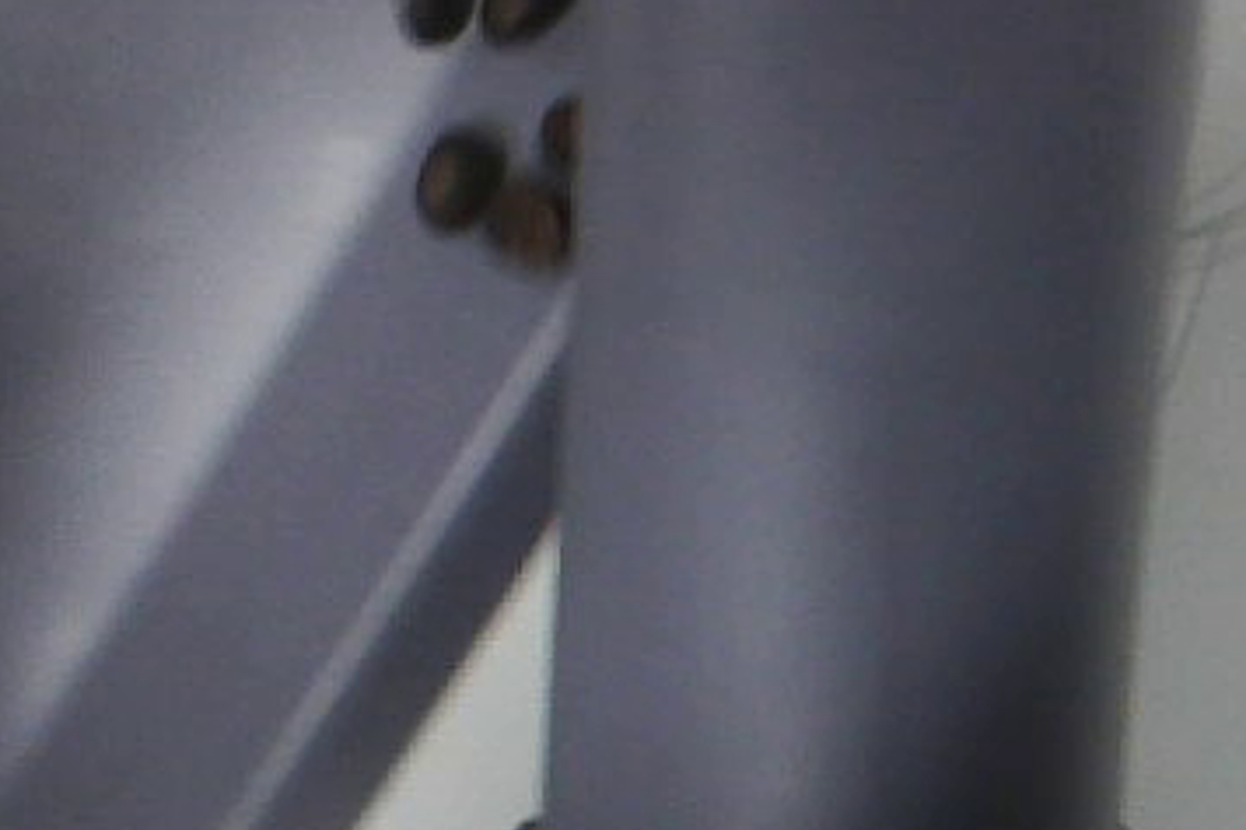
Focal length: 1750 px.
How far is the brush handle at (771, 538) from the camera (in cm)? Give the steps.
Actual size ≈ 3.0 cm
Edges: (561, 527), (1134, 559)
Apparent size = √((1134 - 561)² + (559 - 527)²) = 574 px
Depth = focal length · actual size / apparent size = 1750 · 3.0 / 574 = 9.1 cm
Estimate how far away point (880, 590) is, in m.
0.084
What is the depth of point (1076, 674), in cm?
8.9
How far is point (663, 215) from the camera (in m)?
0.085
